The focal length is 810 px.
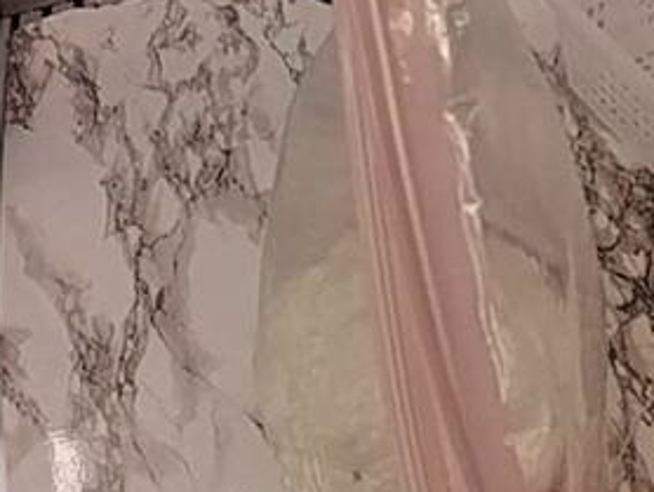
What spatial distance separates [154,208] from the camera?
1.700 ft

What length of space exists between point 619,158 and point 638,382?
16.2 centimetres

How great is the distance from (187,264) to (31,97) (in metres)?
0.20

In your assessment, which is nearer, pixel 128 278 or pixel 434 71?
pixel 434 71

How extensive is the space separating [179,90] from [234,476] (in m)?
0.28

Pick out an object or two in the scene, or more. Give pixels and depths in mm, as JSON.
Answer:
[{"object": "zip-top bag", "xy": [490, 227], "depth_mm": 107}]

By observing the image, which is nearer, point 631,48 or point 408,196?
point 408,196

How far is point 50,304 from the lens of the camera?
0.48 m

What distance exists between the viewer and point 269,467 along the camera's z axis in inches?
16.66

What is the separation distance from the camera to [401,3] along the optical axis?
10.8 centimetres

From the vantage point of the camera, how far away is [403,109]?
0.346ft

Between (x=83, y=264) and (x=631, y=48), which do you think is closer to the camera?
(x=83, y=264)

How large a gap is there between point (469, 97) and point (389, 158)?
1.5 centimetres

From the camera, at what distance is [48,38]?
614mm

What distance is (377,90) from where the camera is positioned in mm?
106

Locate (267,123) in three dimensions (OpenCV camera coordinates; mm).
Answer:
(-41, -83, 550)

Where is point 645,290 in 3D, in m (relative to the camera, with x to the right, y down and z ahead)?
(0.191, 0.029, 0.462)

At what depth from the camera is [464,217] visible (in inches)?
4.11
